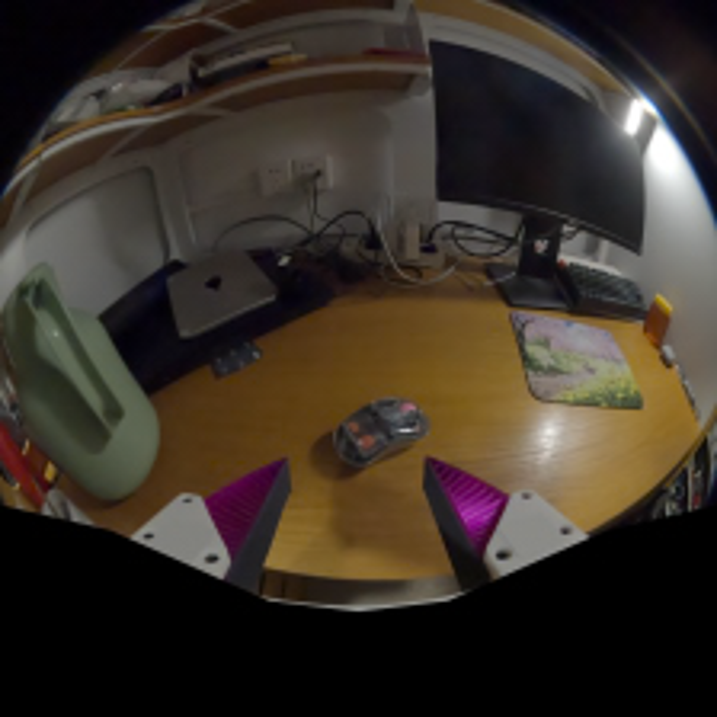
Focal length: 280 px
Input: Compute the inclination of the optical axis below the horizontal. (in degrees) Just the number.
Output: 42
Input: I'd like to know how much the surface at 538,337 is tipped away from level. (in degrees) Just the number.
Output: 1
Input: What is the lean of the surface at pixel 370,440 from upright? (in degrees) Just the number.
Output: 76
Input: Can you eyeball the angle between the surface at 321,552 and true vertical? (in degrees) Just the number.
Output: 90
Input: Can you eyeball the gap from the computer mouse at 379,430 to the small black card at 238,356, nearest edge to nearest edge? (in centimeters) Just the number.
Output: 18
